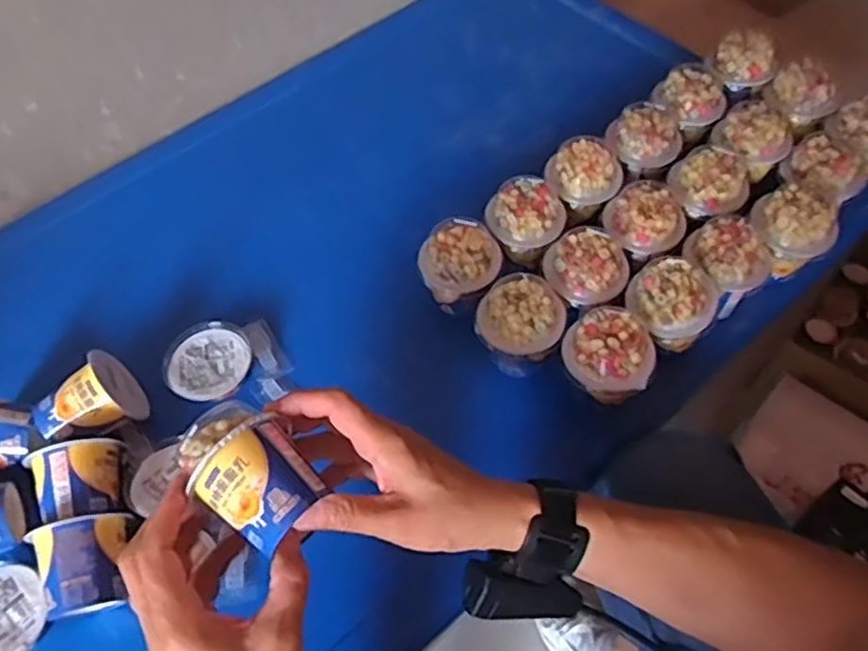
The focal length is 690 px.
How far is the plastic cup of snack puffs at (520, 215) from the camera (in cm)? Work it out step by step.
Opposite edges: (555, 192), (505, 253)
True span ≈ 7.1 cm
Span in the image = √((555 - 505)² + (253 - 192)²) = 79 px
Depth = focal length · true span / span in the image = 690 · 7.1 / 79 = 62.0 cm
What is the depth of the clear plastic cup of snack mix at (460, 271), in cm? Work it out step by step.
Opposite edges: (425, 285), (490, 233)
True span ≈ 7.2 cm
Span in the image = √((490 - 425)² + (285 - 233)²) = 83 px
Depth = focal length · true span / span in the image = 690 · 7.2 / 83 = 59.9 cm
